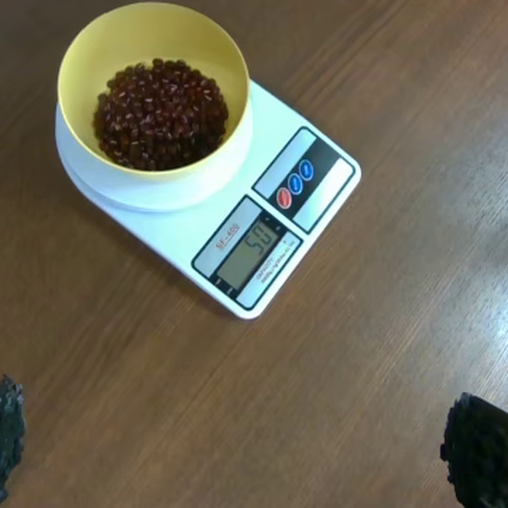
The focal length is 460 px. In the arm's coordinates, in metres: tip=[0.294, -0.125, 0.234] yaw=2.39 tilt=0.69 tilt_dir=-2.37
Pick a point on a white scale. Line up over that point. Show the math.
White scale: at (233, 226)
Going straight down, the gripper lands at: (225, 379)
Error right in the picture: about 0.004 m
Error up in the picture: about 0.109 m
Picture right, in the arm's axes = (cos(yaw), sin(yaw)) = (cos(2.39), sin(2.39)) = (-0.731, 0.683)
Picture up, in the arm's axes = (-sin(yaw), cos(yaw)) = (-0.683, -0.731)
Move = error right * picture right + error up * picture up = 0.004 * (-0.731, 0.683) + 0.109 * (-0.683, -0.731) = (-0.077, -0.077) m
Goal = tip + move = (0.294, -0.125) + (-0.077, -0.077) = (0.217, -0.202) m
Length of the move = sqrt((-0.077)^2 + (-0.077)^2) = 0.109 m
Lined up to begin with (within 0.02 m)? 0.109 >= 0.02, so no
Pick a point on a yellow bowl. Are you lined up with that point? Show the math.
Yellow bowl: at (143, 33)
Going straight down, the gripper lands at: (225, 379)
Error right in the picture: about -0.062 m
Error up in the picture: about 0.232 m
Picture right, in the arm's axes = (cos(yaw), sin(yaw)) = (cos(2.39), sin(2.39)) = (-0.731, 0.683)
Picture up, in the arm's axes = (-sin(yaw), cos(yaw)) = (-0.683, -0.731)
Move = error right * picture right + error up * picture up = -0.062 * (-0.731, 0.683) + 0.232 * (-0.683, -0.731) = (-0.113, -0.212) m
Goal = tip + move = (0.294, -0.125) + (-0.113, -0.212) = (0.181, -0.337) m
Length of the move = sqrt((-0.113)^2 + (-0.212)^2) = 0.240 m
Lined up (within 0.02 m)? 0.240 >= 0.02, so no
